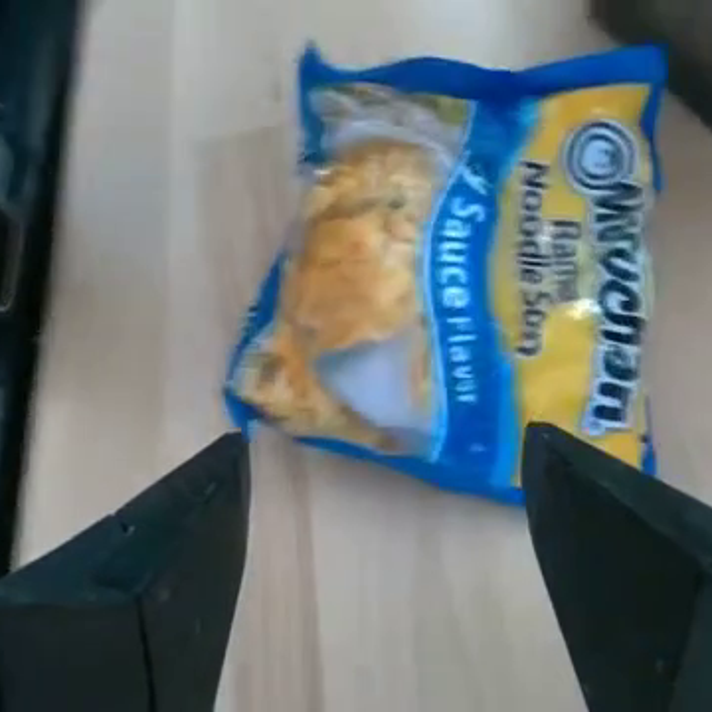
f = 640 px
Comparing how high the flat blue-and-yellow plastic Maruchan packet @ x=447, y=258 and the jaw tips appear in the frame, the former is higher.
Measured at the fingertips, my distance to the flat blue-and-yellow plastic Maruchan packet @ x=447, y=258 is 6cm.
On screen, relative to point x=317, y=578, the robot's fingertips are higher.
